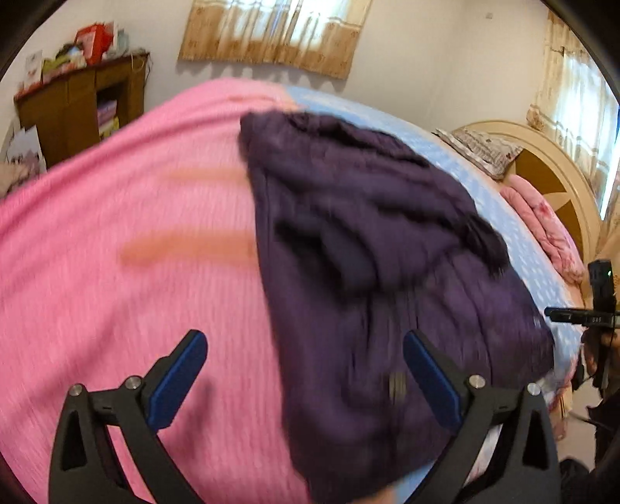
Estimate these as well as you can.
- Need the closer of point (220,311) and point (150,104) to the camera.
[1] point (150,104)
[2] point (220,311)
- [2]
- What's the distance from my viewpoint to point (169,180)?
[1] 8.1 cm
[2] 13.7 cm
[3] 23.1 cm
[4] 38.8 cm
- [3]
- At what distance from the camera does point (287,368) appear?
[1] 8.2 cm
[2] 12.9 cm
[3] 20.3 cm
- [2]
- Camera-wise, point (456,373) or point (374,284), which is closer?
[1] point (456,373)
[2] point (374,284)
- [1]
